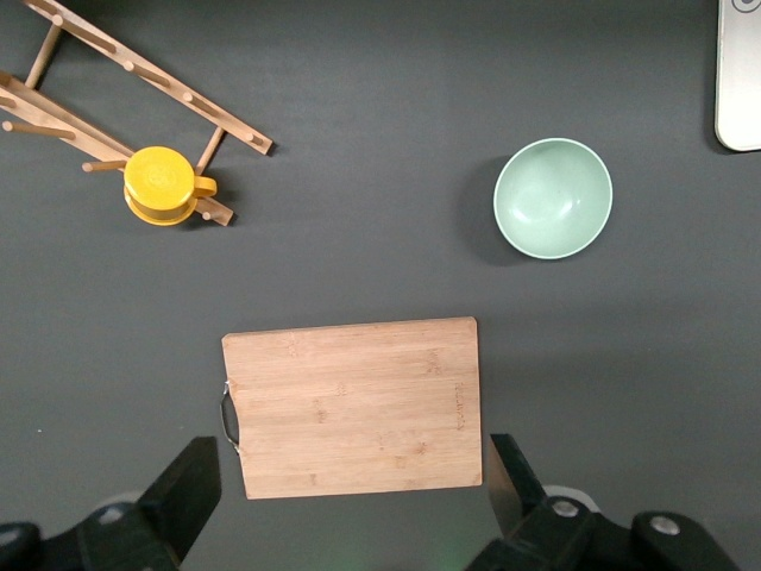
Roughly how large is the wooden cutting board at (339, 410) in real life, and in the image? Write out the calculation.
True size ~ 32.2 cm
Edge pixels: (238, 417), (478, 401)
Apparent size = sqrt((478 - 238)**2 + (417 - 401)**2) = 241 px
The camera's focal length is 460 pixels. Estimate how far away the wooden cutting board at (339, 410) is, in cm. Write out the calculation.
Depth = focal length * true size / apparent size = 460 * 32.2 / 241 = 61.5 cm
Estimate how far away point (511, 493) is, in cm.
12.0
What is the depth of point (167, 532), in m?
0.12
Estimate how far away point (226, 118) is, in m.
0.53
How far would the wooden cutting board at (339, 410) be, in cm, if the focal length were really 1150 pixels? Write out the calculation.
Depth = focal length * true size / apparent size = 1150 * 32.2 / 241 = 153.7 cm
